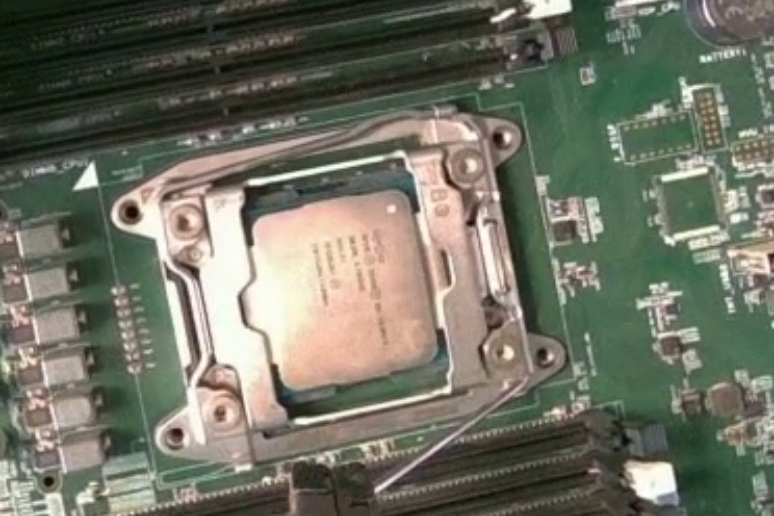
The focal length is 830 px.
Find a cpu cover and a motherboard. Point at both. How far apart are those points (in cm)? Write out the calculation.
Cpu cover: pixel (483, 267), depth ≈ 20.0 cm
Motherboard: pixel (702, 352), depth ≈ 20.9 cm
Gap in the image plane ≈ 6.3 cm
Depth gap = 20.9 − 20.0 = 0.9 cm
Straight-line distance = √(gap in the image plane² + depth gap²) = √(6.3² + 0.9²) = 6.4 cm
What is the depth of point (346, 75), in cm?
20.3
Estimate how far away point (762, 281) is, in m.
0.210
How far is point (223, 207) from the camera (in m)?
0.195
